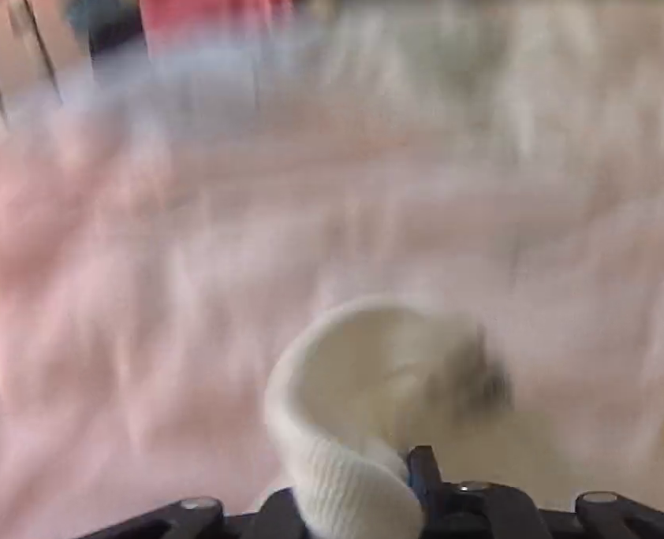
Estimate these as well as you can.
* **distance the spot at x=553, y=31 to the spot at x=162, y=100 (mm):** 293
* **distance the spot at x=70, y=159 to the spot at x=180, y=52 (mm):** 112
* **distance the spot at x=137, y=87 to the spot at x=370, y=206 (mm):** 187
